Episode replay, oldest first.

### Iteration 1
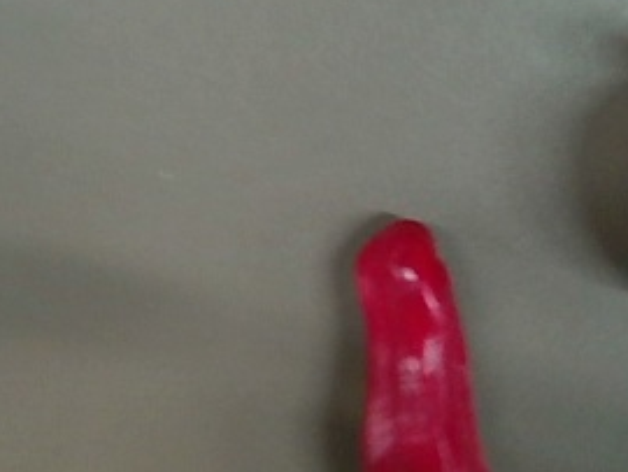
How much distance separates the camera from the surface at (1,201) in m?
0.29

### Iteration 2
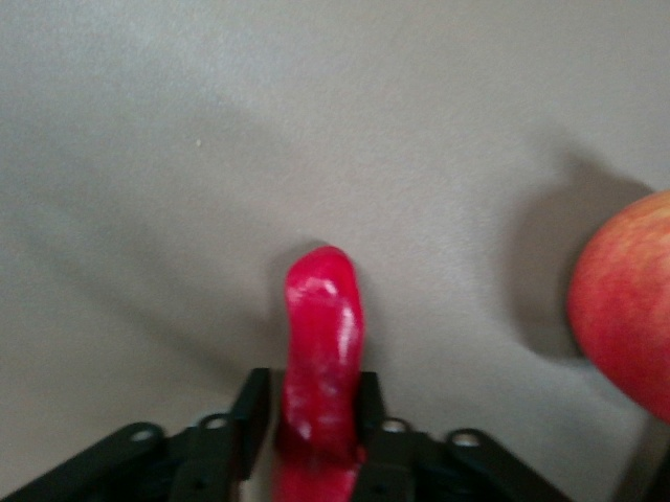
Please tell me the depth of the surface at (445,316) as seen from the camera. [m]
0.16
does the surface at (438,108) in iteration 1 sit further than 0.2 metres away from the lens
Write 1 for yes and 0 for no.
1
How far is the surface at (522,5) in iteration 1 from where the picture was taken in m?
0.28

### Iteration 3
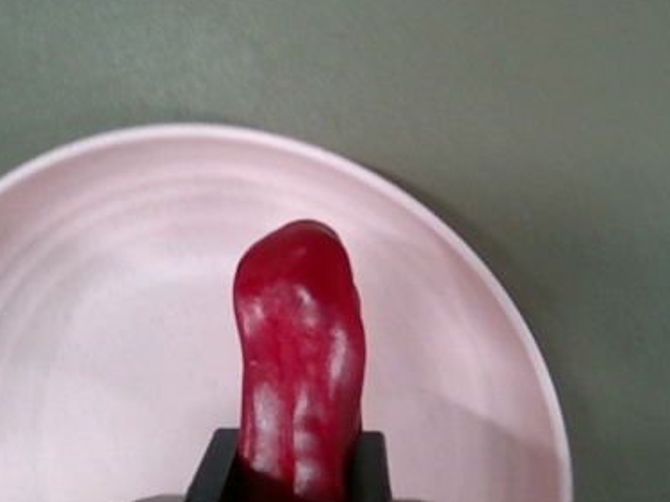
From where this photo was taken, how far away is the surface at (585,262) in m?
0.19
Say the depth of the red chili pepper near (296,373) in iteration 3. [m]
0.13
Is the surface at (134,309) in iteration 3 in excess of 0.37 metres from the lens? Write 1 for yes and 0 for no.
0
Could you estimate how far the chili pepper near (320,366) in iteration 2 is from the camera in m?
0.13
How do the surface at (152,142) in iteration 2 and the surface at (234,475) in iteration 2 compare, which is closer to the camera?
surface at (234,475) in iteration 2
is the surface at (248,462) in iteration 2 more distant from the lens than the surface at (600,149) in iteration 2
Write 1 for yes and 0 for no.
0
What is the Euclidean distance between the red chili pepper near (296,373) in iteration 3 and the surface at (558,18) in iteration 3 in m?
0.12
